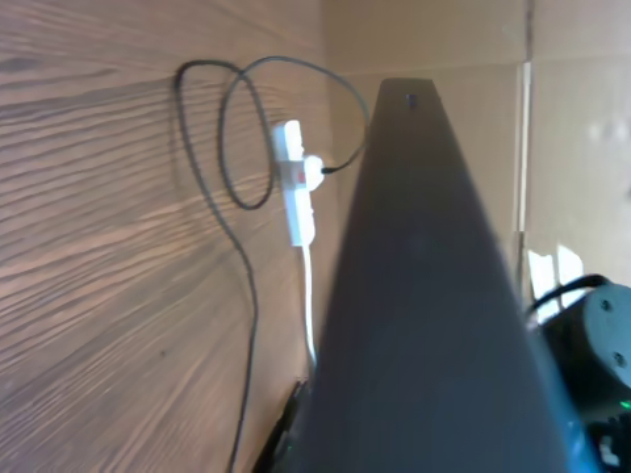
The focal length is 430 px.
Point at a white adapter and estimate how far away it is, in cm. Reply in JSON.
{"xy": [300, 168], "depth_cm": 65.8}
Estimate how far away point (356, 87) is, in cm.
96.5
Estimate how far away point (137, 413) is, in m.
0.352
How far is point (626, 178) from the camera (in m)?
0.946
